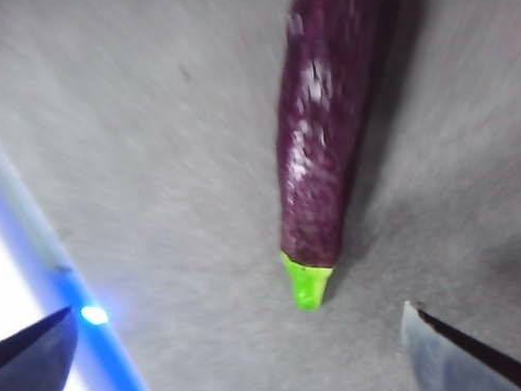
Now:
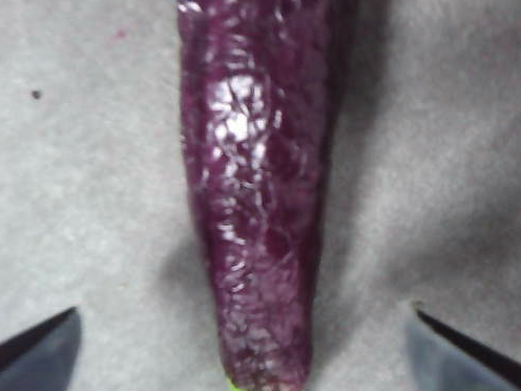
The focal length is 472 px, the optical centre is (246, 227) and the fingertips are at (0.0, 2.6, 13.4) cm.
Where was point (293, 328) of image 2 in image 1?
[331, 222]
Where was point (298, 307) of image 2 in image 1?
[336, 208]
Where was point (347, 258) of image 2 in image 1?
[371, 193]
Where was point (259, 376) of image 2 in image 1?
[305, 251]
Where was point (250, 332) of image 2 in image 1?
[303, 220]
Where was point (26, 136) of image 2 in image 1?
[175, 99]
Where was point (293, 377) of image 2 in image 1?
[327, 257]
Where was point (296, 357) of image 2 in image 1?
[331, 244]
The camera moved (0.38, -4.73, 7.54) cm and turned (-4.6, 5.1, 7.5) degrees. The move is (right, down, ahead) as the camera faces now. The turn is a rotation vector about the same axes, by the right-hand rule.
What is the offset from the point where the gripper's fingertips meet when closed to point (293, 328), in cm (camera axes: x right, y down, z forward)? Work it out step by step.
Match in image 1: (331, 222)
Lens distortion: small
Corrected for the turn = (331, 222) rotated by (4.6, -5.1, -7.5) degrees = (285, 176)
Disparity in y = 176 - 328 = -152 px
Pixels from centre = 176 - 227 = -51 px
Depth = (focal length * move down - pixels from centre * move ahead) / disparity = (472 * (-4.73) - (-51) * 7.54) / (-152) = (-2232.56 - (-384.54)) / (-152) = -1848.02 / (-152) = 12.2 cm
Right of the camera = (x - centre x) * depth / focal length = (293 - 246) * 12.2 / 472 = 1.2 cm
Down from the camera = (y - centre y) * depth / focal length = (328 - 227) * 12.2 / 472 = 2.6 cm
From the fingertips = (right, down, depth) - fingertips = (1.2, 2.6, 12.2) - (0.0, 2.6, 13.4) = (1.2, 0.0, -1.2) cm
Would the fingertips close on that exact spot? yes
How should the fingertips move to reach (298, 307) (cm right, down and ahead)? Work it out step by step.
Match in image 1: (336, 208)
Lens distortion: small
Corrected for the turn = (336, 208) rotated by (4.6, -5.1, -7.5) degrees = (288, 162)
Disparity in y = 162 - 307 = -145 px
Pixels from centre = 162 - 227 = -65 px
Depth = (focal length * move down - pixels from centre * move ahead) / disparity = (472 * (-4.73) - (-65) * 7.54) / (-145) = (-2232.56 - (-490.1)) / (-145) = -1742.46 / (-145) = 12.0 cm
Right of the camera = (x - centre x) * depth / focal length = (298 - 246) * 12.0 / 472 = 1.3 cm
Down from the camera = (y - centre y) * depth / focal length = (307 - 227) * 12.0 / 472 = 2.0 cm
From the fingertips = (right, down, depth) - fingertips = (1.3, 2.0, 12.0) - (0.0, 2.6, 13.4) = (1.3, -0.6, -1.4) cm
Would the fingertips close on that exact spot? maybe
